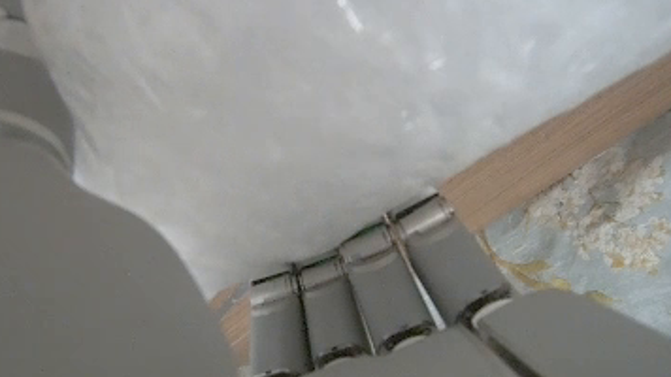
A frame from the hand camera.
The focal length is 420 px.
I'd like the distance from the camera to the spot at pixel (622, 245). about 41.2 centimeters
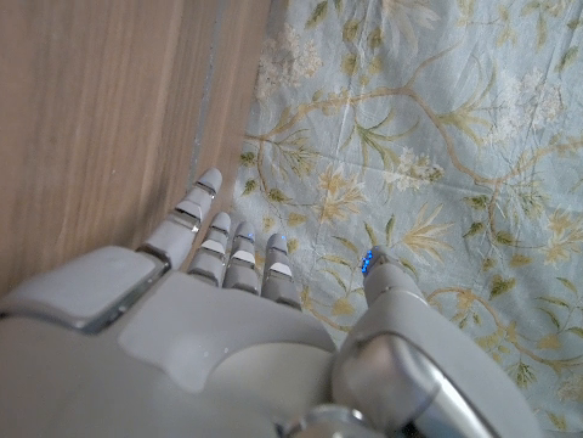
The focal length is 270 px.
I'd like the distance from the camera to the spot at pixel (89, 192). about 12.4 centimeters
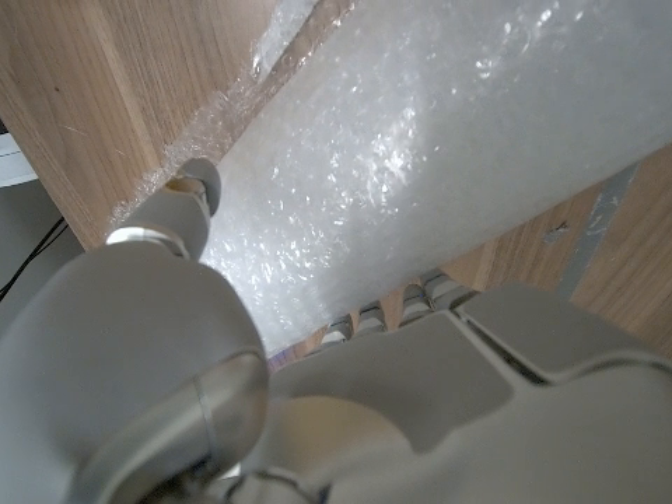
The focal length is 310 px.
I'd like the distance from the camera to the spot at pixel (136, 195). about 26.8 centimeters
